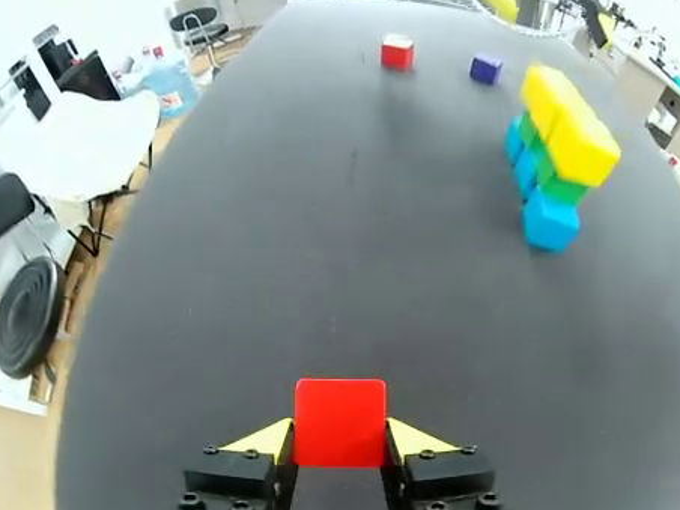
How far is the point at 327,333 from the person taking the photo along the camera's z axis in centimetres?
16.9

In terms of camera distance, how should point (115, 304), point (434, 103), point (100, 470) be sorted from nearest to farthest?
point (100, 470) → point (115, 304) → point (434, 103)

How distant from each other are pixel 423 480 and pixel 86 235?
5.340 ft

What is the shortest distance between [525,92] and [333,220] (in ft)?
0.570

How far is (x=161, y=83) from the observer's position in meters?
1.482

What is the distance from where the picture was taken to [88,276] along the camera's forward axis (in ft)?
3.597

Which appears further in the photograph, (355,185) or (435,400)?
(355,185)

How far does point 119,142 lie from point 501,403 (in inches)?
50.77

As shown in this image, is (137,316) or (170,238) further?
(170,238)

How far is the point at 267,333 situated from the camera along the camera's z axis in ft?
0.558

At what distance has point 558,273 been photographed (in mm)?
184

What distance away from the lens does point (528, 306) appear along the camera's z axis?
0.564 ft

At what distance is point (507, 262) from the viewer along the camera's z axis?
0.188 metres

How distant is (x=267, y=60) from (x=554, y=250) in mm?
389

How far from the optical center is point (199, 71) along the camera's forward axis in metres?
2.056

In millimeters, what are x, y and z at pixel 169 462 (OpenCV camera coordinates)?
(-98, 113, 130)

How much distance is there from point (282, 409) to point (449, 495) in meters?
0.111

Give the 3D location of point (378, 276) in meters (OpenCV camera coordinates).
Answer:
(0.023, 0.012, 0.186)

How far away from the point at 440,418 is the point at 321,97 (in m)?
0.294

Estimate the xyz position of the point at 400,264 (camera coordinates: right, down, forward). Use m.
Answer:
(0.037, 0.005, 0.190)

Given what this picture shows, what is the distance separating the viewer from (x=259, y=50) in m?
0.381

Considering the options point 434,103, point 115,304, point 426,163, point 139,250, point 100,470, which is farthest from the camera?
point 434,103

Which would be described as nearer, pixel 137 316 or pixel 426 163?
pixel 137 316
